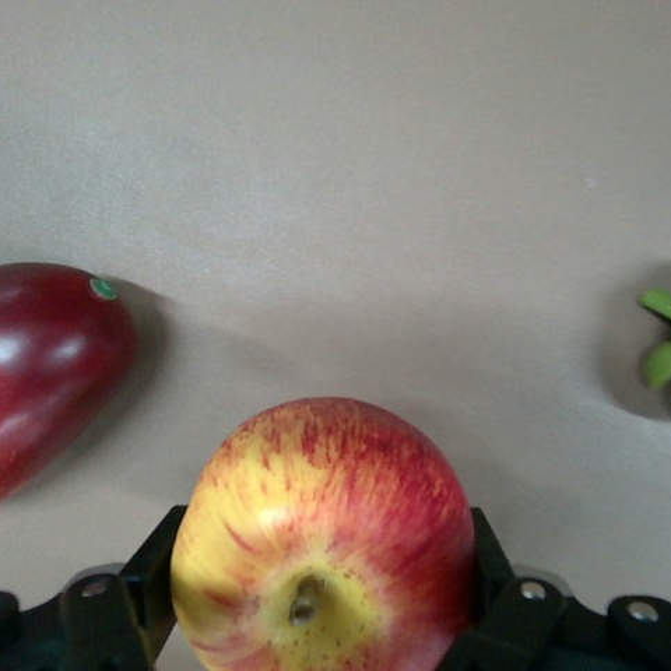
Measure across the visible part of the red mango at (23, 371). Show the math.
Actual size ≈ 7.6 cm
Edge pixels: (23, 263), (23, 484)
Apparent size = 484 - 263 = 221 px
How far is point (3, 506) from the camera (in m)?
0.22
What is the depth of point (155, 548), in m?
0.13
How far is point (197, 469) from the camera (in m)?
0.22
